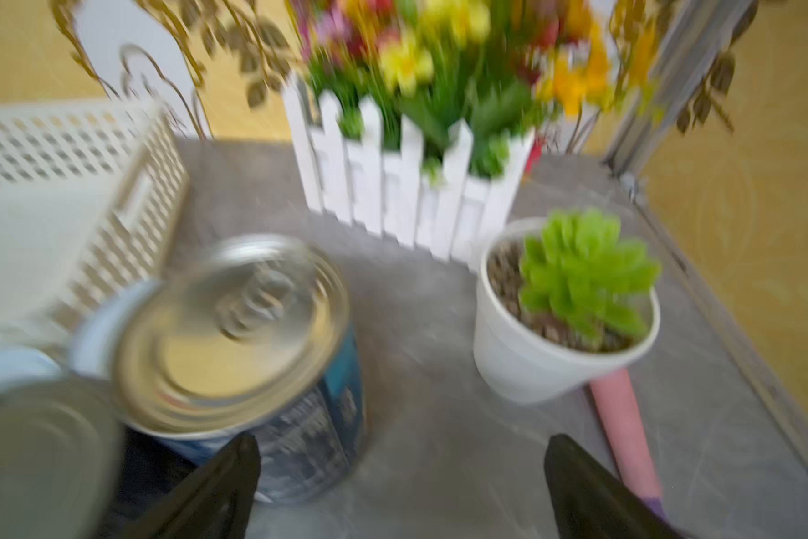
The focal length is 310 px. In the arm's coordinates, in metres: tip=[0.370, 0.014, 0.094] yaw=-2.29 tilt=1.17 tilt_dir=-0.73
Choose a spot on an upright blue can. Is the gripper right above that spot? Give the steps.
Upright blue can: at (234, 332)
Going straight down, the gripper lands at: (390, 497)
Offset right in the image ≈ -0.056 m
Offset up in the image ≈ 0.031 m
Image right, in the arm's axes = (cos(yaw), sin(yaw)) = (cos(-2.29), sin(-2.29)) = (-0.659, -0.752)
Image up, in the arm's axes = (-sin(yaw), cos(yaw)) = (0.752, -0.659)
Move = offset right * image right + offset up * image up = -0.056 * (-0.659, -0.752) + 0.031 * (0.752, -0.659) = (0.060, 0.022) m
New position = tip + move = (0.370, 0.014) + (0.060, 0.022) = (0.430, 0.036) m
Distance to move = sqrt(0.060^2 + 0.022^2) = 0.064 m
Lined up (within 0.02 m)? 0.064 >= 0.02, so no
